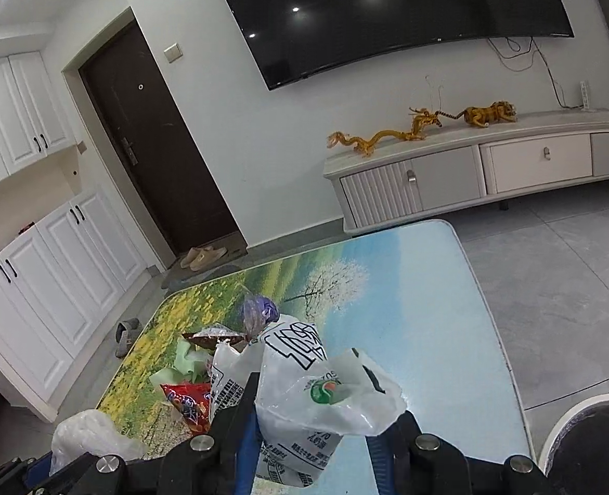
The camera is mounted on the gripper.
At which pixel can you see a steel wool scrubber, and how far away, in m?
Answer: Steel wool scrubber not visible.
Not the pixel distance, the real one: how far is the white plastic bag near x=319, y=398 from pixel x=212, y=163? Report lengths in m. Digits only.
Answer: 1.68
